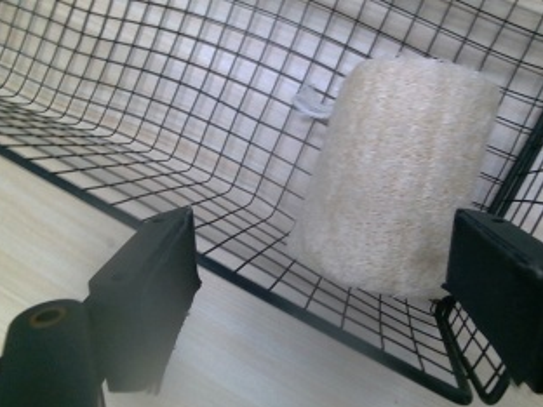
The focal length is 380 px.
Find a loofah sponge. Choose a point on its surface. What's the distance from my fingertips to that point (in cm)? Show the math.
Where the fingertips would meet: pixel (317, 237), depth ≈ 11.2 cm
Loofah sponge: pixel (413, 117), depth ≈ 12.2 cm
Ahead = object depth − fingertip depth = 12.2 − 11.2 = 1.0 cm
Right of the fingertips ≈ 3.2 cm
Down from the fingertips ≈ -3.8 cm
Total distance = √(ahead² + right² + down²) = √(1.0² + 3.2² + (-3.8)²) = 5.1 cm
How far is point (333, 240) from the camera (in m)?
0.13
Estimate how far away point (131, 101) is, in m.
0.22
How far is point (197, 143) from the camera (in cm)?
20.7
